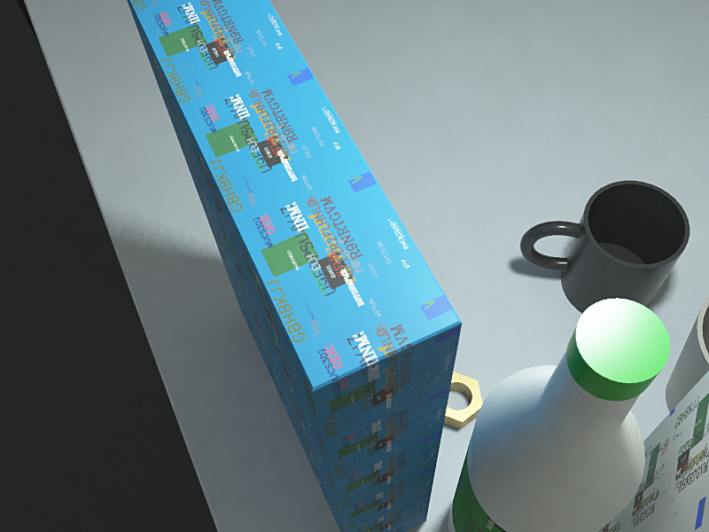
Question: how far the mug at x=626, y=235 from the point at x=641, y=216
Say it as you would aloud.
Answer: three centimetres

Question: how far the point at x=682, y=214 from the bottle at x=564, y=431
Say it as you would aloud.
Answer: twenty-nine centimetres

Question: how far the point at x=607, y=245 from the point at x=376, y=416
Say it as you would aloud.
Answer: thirty-eight centimetres

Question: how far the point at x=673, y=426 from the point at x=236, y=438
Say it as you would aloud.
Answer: thirty centimetres

